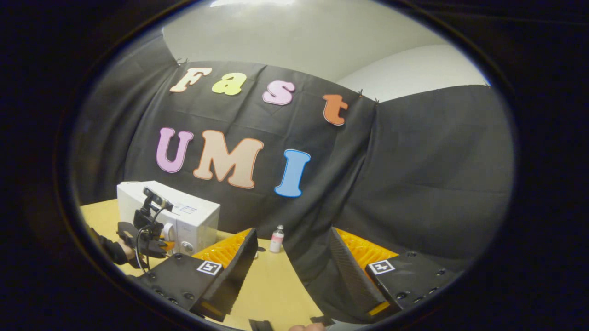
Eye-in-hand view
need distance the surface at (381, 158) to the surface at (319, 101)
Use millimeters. 596 mm
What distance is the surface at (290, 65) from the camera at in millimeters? 1712 mm
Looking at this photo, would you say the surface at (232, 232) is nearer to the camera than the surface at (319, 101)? Yes
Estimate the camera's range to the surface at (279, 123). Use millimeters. 845 mm
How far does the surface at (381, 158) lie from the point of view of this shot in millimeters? 784 mm
